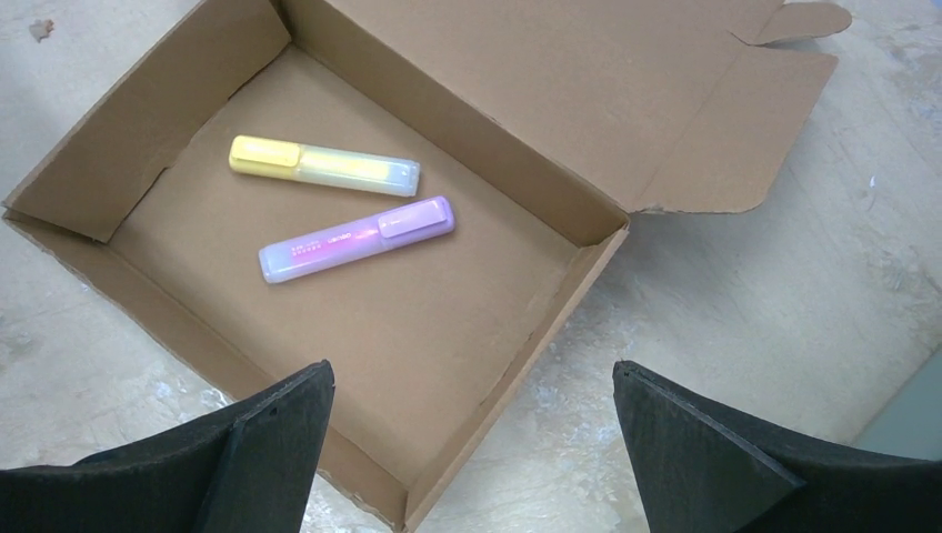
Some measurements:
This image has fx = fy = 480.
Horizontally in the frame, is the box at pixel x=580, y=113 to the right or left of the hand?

right

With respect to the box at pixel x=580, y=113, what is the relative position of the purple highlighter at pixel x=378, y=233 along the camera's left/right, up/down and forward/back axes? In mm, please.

left 117, down 66 and forward 17

